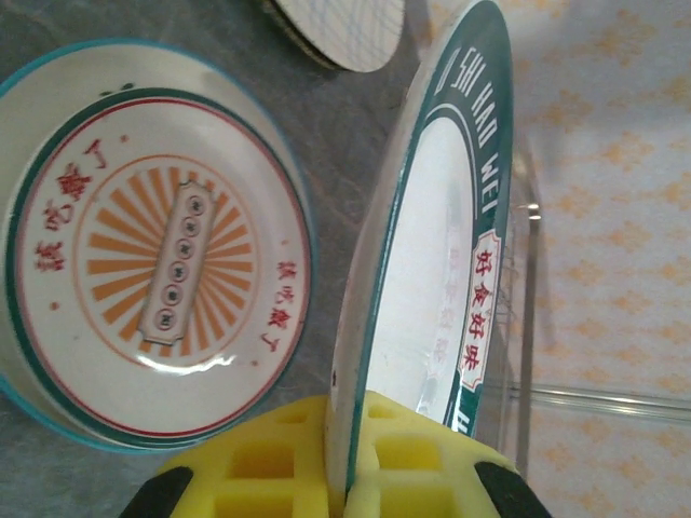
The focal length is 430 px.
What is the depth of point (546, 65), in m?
0.505
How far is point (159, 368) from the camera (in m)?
0.210
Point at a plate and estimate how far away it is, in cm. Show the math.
Location: (159, 231)
Opposite edges: (157, 45), (157, 448)
Size in the image = 448 - 45 = 403 px
Real size: about 19.5 cm
Distance = focal length * real size / size in the image = 430 * 19.5 / 403 = 20.8 cm
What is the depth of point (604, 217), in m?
0.611
